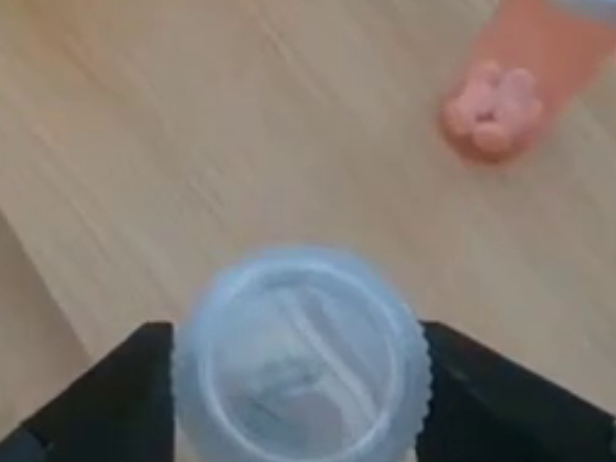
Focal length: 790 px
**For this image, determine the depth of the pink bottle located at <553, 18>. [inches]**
5.7

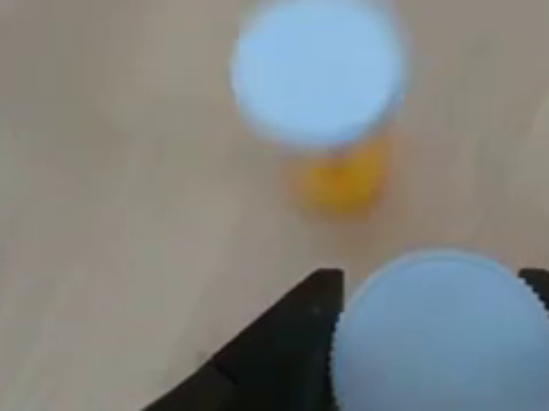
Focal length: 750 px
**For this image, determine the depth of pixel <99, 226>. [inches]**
6.9

